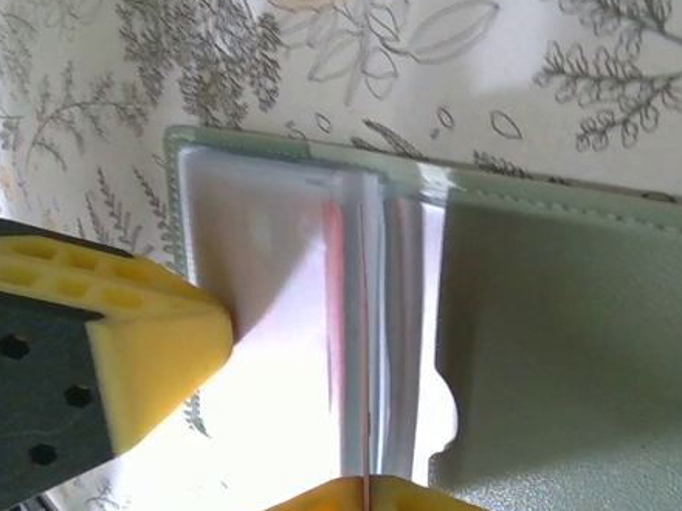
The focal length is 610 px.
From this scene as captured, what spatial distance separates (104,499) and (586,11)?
34.2 cm

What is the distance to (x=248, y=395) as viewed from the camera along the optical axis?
0.590 feet

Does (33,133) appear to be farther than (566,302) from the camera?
Yes

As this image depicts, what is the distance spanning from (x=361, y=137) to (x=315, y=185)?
15 mm

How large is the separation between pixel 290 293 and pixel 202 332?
26 mm

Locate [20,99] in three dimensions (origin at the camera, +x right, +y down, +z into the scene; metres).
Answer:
(-0.144, -0.070, 0.278)

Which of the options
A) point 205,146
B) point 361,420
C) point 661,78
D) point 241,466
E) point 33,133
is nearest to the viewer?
point 661,78

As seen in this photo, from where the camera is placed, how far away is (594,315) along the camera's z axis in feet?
0.330

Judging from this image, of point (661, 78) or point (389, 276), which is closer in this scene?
point (661, 78)

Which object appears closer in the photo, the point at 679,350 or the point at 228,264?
the point at 679,350

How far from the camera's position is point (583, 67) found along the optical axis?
9.7 cm

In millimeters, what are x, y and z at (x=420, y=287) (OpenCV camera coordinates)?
(17, 7, 126)

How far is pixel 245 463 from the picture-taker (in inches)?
8.09

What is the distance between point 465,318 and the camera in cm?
11.9

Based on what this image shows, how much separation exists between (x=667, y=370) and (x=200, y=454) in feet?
0.601

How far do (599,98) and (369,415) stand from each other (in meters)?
0.087

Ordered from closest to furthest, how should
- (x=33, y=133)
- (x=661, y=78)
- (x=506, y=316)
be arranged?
(x=661, y=78)
(x=506, y=316)
(x=33, y=133)

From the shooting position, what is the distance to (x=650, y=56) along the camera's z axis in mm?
89

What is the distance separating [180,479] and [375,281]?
165 millimetres

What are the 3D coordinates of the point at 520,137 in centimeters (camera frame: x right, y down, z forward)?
(3.2, -2.1, 10.8)

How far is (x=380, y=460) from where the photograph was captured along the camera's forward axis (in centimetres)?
14.8

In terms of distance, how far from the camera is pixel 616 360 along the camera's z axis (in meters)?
0.099

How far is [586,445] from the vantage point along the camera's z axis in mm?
106
